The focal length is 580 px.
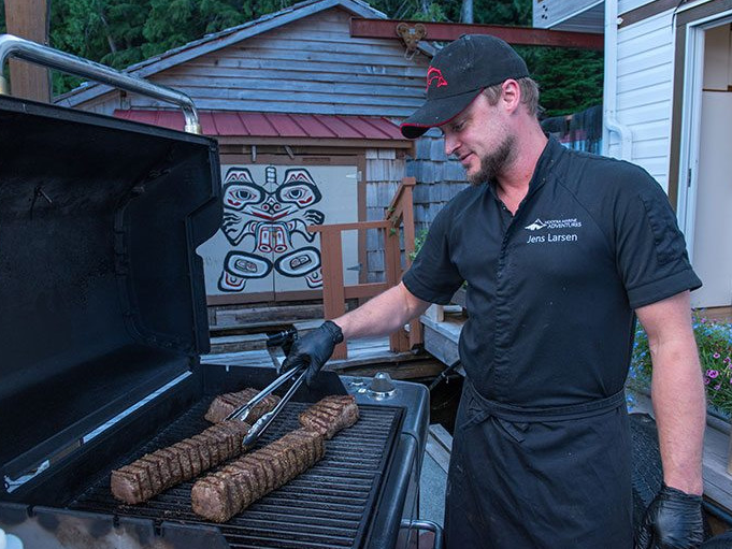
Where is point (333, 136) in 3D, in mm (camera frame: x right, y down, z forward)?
(-451, -1926, 8047)

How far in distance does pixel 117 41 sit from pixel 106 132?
20.7m

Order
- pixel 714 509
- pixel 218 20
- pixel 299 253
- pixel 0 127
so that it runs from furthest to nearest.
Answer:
1. pixel 218 20
2. pixel 299 253
3. pixel 714 509
4. pixel 0 127

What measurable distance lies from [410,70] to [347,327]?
8.03 meters

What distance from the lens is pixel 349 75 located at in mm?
9267

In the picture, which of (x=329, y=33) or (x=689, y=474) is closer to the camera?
(x=689, y=474)

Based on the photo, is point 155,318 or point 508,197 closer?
point 508,197

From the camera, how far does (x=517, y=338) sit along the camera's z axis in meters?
1.87

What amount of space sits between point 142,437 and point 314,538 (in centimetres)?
88

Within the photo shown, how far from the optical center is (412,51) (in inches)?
368

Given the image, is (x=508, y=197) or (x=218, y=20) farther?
(x=218, y=20)

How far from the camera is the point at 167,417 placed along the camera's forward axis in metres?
2.22

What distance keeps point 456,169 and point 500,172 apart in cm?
762

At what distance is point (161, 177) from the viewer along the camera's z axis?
7.65ft

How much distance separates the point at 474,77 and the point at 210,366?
1631mm

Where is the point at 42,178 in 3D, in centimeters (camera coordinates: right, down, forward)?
(-101, -30, 179)

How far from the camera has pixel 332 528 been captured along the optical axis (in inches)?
60.3

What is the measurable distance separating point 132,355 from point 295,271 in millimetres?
6289

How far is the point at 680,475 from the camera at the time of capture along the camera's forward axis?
166cm

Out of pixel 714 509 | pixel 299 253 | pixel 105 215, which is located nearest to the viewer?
pixel 105 215

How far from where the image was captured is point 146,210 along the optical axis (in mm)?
2361

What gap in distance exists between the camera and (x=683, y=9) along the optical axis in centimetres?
493

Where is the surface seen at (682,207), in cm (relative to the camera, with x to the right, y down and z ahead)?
(283, -60, 516)
